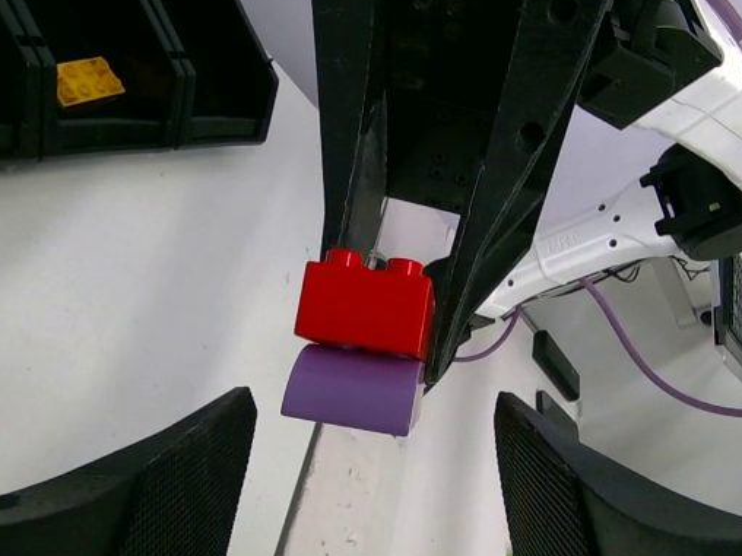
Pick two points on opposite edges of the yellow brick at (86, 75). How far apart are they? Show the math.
True size ≈ 3.6 cm
Edges: (83, 59), (93, 102)
Size in the image = √((93 - 83)² + (102 - 59)²) = 44 px
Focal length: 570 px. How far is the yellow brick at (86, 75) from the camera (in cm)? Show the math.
Depth = focal length × true size / size in the image = 570 × 3.6 / 44 = 46.6 cm
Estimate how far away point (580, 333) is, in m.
1.156
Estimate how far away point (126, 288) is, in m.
0.451
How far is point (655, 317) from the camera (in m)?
1.134
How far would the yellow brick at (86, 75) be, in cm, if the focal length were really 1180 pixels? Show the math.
Depth = focal length × true size / size in the image = 1180 × 3.6 / 44 = 96.5 cm
